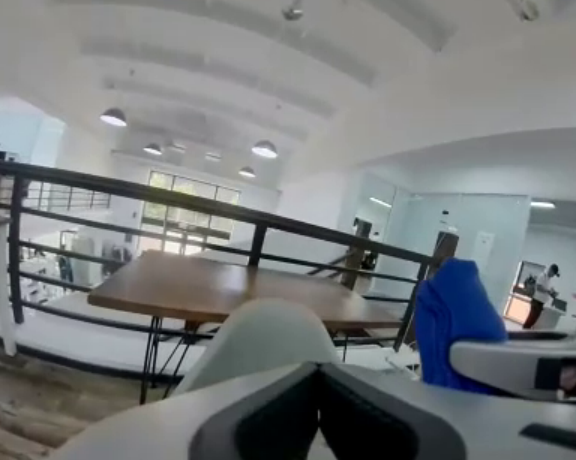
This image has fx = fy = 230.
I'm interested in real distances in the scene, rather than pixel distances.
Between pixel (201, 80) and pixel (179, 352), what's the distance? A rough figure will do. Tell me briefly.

roughly 16 ft

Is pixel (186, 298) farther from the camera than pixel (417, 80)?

No

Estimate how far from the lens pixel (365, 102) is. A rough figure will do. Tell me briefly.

12 ft.

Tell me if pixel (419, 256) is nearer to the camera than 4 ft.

No

